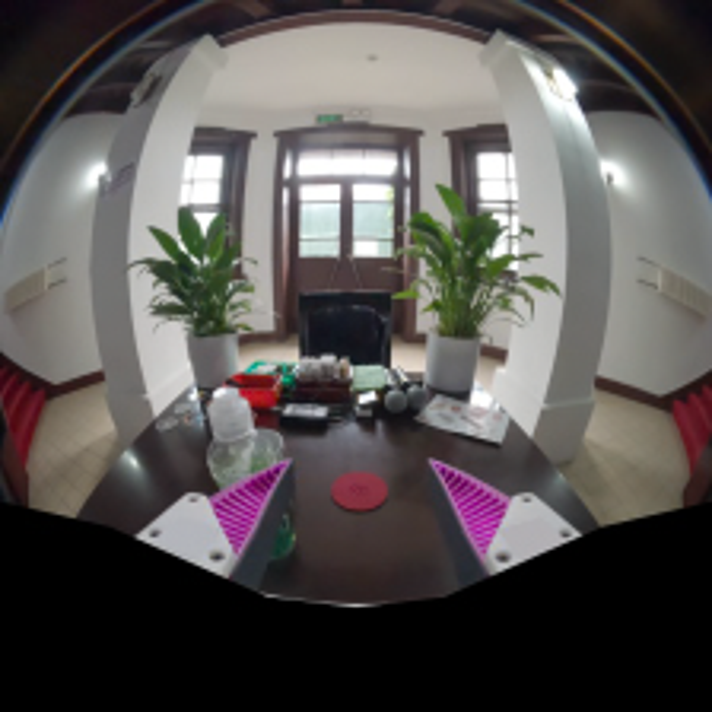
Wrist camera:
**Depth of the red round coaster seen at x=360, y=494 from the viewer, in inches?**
15.7

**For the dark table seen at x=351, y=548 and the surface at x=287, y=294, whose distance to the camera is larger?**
surface at x=287, y=294

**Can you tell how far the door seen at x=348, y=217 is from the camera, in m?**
3.335

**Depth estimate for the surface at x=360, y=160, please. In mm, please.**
3041

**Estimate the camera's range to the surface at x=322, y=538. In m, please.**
0.316

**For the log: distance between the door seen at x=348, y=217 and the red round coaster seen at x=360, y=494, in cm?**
356.1

